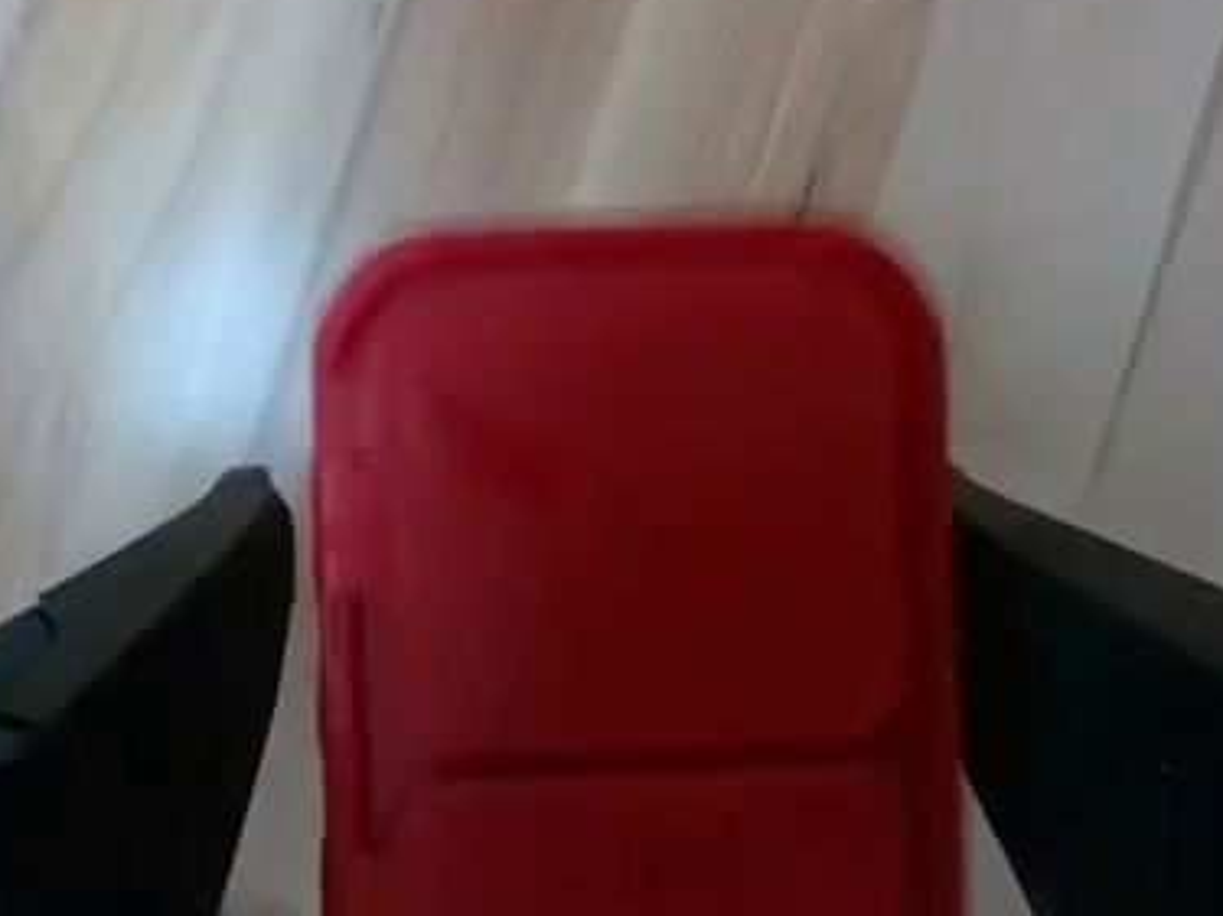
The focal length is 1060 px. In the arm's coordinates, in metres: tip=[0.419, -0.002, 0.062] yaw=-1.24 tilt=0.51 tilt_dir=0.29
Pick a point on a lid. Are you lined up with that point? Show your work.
Lid: pixel (353, 559)
Spot straight below the gripper: (590, 525)
Offset right in the picture ≈ -0.021 m
Offset up in the picture ≈ -0.002 m
Picture right, in the arm's axes = (cos(yaw), sin(yaw)) = (cos(-1.24), sin(-1.24)) = (0.325, -0.946)
Picture up, in the arm's axes = (-sin(yaw), cos(yaw)) = (0.946, 0.325)
Move = offset right · picture right + offset up · picture up = -0.021 · (0.325, -0.946) + (-0.002) · (0.946, 0.325) = (-0.009, 0.019) m
New position = tip + move = (0.419, -0.002) + (-0.009, 0.019) = (0.410, 0.017) m
Distance to move = √((-0.009)² + 0.019²) = 0.021 m
Lined up (within 0.02 m)? 0.021 ≥ 0.02, so no
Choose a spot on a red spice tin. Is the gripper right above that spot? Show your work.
Red spice tin: pixel (631, 493)
Spot straight below the gripper: (590, 525)
Offset right in the picture ≈ 0.001 m
Offset up in the picture ≈ 0.003 m
Picture right, in the arm's axes = (cos(yaw), sin(yaw)) = (cos(-1.24), sin(-1.24)) = (0.325, -0.946)
Picture up, in the arm's axes = (-sin(yaw), cos(yaw)) = (0.946, 0.325)
Move = offset right · picture right + offset up · picture up = 0.001 · (0.325, -0.946) + 0.003 · (0.946, 0.325) = (0.003, 0.000) m
New position = tip + move = (0.419, -0.002) + (0.003, 0.000) = (0.422, -0.002) m
Distance to move = √(0.003² + 0.000²) = 0.003 m
Lined up (within 0.02 m)? 0.003 < 0.02, so yes
